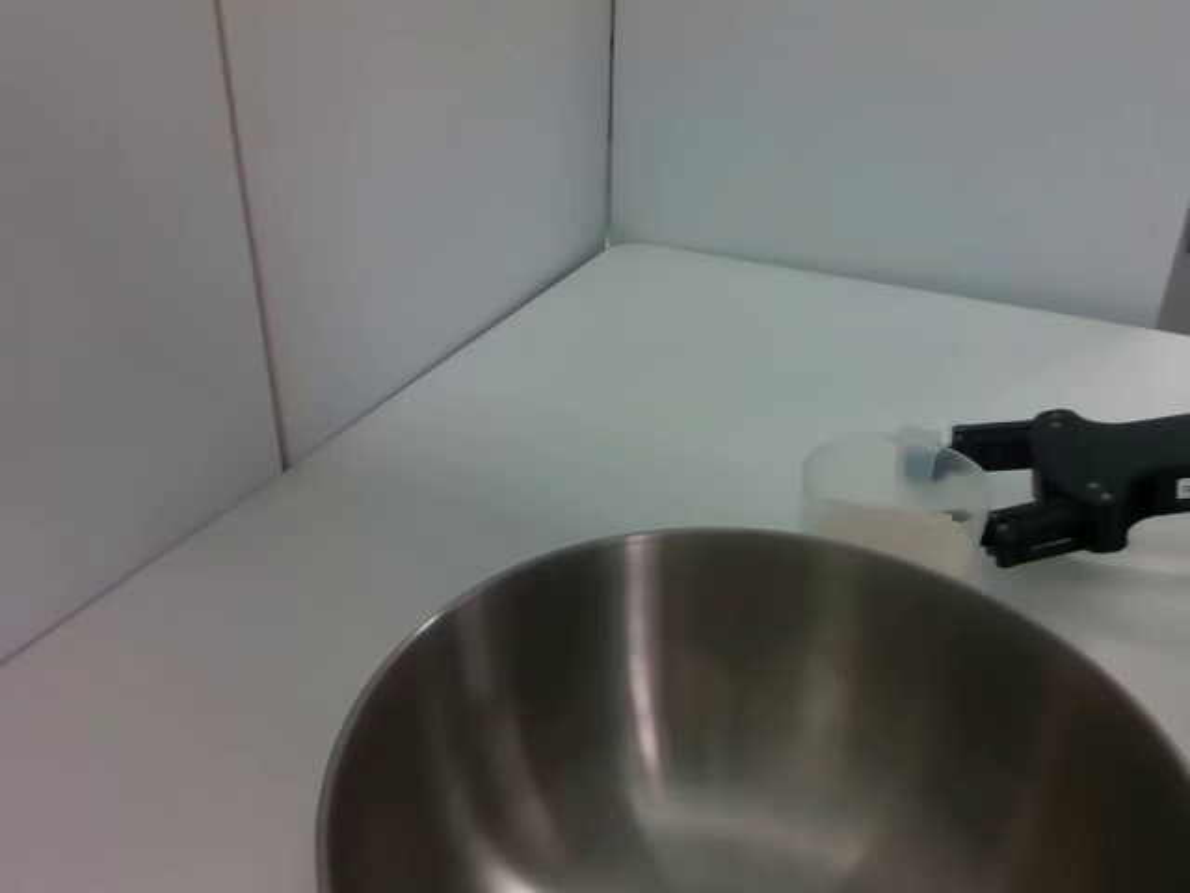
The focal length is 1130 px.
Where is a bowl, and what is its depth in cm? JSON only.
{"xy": [781, 746], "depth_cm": 39.3}
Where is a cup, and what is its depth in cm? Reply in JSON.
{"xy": [889, 495], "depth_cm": 48.3}
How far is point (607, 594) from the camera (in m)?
0.381
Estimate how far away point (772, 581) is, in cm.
39.0
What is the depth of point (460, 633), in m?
0.344
